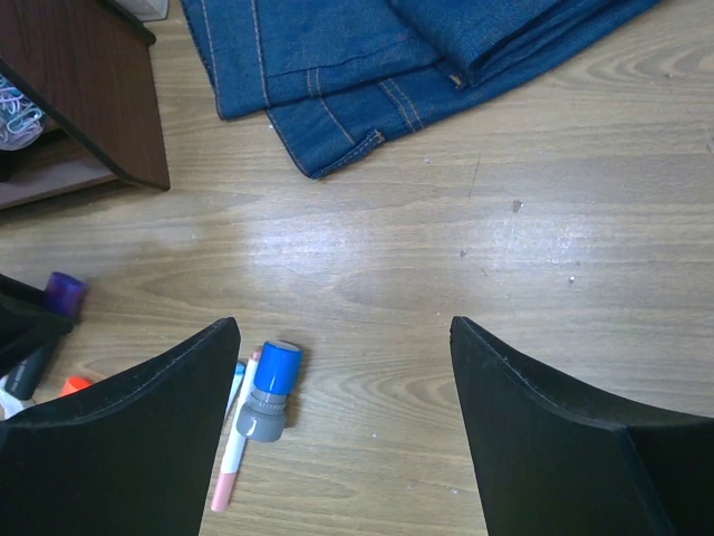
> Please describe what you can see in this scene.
A wood-grain surface holds some blue denim at the top and a dark brown wooden box with paper clips in it at the upper left. Near the bottom, a blue and grey object lies beside a white and pink pen. Black gripper fingers reach in from the lower corners.
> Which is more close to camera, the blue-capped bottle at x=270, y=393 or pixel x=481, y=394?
Pixel x=481, y=394
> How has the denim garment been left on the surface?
Folded and lying flat
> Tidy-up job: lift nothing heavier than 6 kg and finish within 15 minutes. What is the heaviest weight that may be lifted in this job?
6 kg
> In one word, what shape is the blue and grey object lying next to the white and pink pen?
Cylinder
